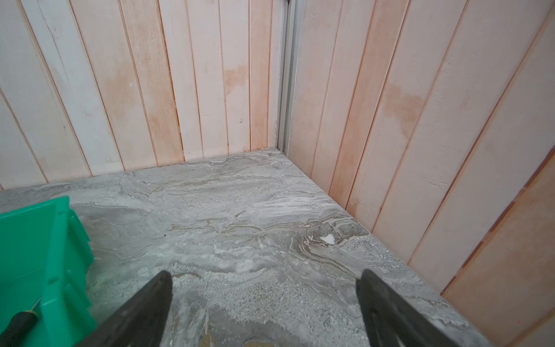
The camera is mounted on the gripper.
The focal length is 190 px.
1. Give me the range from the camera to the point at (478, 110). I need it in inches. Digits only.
8.5
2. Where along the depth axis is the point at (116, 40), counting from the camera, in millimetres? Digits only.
364
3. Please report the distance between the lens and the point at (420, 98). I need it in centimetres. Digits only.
26.2
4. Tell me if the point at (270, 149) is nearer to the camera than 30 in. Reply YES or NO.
YES
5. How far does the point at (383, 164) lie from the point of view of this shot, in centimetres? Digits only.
32.0
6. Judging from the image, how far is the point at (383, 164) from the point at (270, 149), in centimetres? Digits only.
28.4
